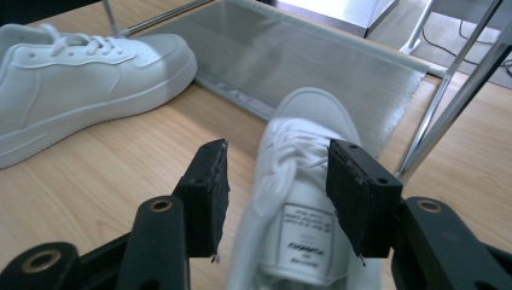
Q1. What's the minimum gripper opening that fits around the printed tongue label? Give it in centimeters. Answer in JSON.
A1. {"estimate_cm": 3.1}

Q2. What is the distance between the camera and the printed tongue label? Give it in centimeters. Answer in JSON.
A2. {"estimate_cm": 15.6}

